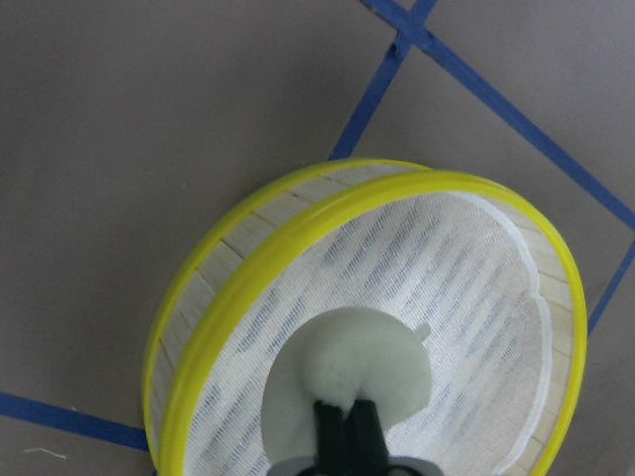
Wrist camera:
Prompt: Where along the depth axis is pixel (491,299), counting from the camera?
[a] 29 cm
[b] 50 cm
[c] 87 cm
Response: [a]

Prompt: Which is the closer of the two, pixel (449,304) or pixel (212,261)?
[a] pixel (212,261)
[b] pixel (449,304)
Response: [a]

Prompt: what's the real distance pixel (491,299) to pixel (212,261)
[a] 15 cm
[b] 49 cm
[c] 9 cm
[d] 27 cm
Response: [a]

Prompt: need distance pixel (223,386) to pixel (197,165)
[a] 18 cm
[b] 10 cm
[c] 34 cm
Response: [b]

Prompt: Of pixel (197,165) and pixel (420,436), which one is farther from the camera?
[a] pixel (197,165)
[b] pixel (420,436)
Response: [b]

